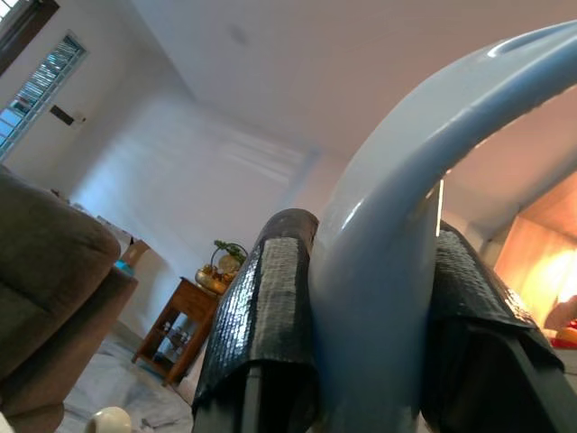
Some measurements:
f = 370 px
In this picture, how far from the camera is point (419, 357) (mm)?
Close to 62 mm.
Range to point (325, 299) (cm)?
Roughly 6.1 cm.
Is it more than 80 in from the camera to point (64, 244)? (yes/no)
no
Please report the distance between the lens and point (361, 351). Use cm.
6.0 cm from the camera.
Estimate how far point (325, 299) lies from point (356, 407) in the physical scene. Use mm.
I get 19 mm.
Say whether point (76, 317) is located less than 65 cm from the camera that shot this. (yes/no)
no
